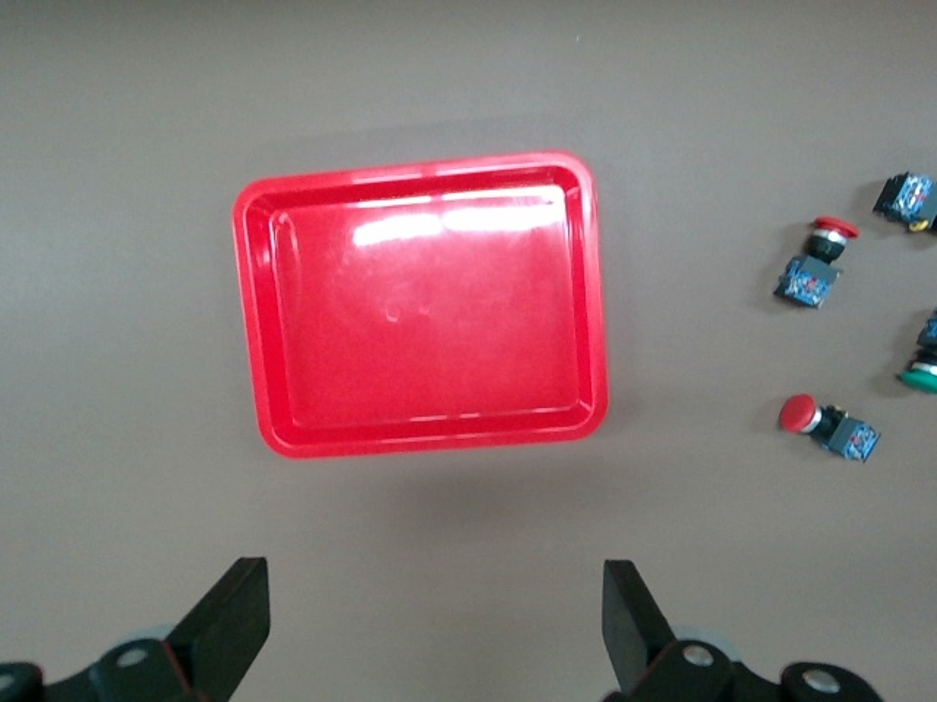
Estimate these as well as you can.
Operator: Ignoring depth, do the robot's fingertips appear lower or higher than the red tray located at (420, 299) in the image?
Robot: lower
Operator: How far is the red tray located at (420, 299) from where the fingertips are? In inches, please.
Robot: 16
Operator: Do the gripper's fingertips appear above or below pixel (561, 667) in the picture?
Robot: above
